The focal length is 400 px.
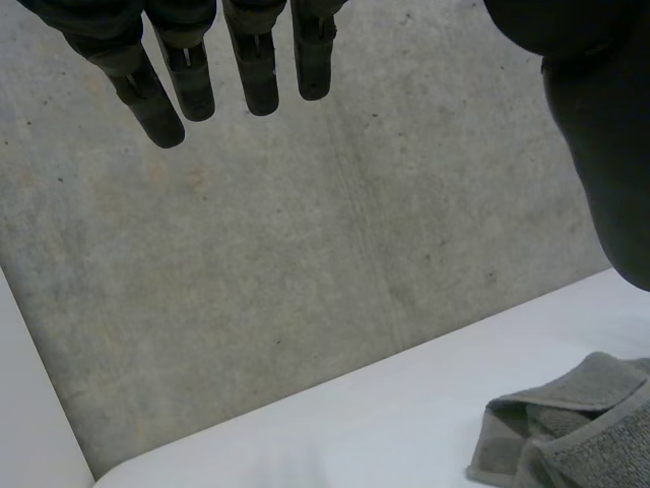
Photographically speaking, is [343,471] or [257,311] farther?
[257,311]

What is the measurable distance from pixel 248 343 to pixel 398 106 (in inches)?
19.48

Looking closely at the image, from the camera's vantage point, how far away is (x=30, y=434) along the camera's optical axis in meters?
0.551

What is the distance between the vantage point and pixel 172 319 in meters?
0.667

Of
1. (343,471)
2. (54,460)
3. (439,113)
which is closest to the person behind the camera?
(343,471)

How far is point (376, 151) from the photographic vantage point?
27.84 inches

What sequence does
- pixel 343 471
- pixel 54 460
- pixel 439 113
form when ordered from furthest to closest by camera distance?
pixel 439 113
pixel 54 460
pixel 343 471

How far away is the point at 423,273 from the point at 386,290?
0.251 feet

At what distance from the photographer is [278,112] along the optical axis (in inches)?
26.37

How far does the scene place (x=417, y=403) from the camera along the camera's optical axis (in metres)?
0.569

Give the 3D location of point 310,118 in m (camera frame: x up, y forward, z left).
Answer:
(0.220, 0.681, 0.027)

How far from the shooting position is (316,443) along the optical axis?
0.549 m

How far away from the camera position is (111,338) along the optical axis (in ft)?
2.139

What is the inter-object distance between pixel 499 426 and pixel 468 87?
57.4 centimetres

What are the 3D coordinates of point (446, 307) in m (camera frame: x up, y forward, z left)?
(-0.115, 0.759, -0.229)

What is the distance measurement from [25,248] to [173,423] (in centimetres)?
37.1

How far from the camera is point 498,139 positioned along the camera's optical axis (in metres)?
0.749

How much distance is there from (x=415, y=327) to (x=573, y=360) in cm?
26.2

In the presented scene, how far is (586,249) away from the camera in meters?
0.806

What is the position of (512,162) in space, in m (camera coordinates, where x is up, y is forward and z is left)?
(0.163, 0.758, -0.356)

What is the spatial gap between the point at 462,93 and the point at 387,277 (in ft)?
1.197

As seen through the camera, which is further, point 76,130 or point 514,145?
point 514,145
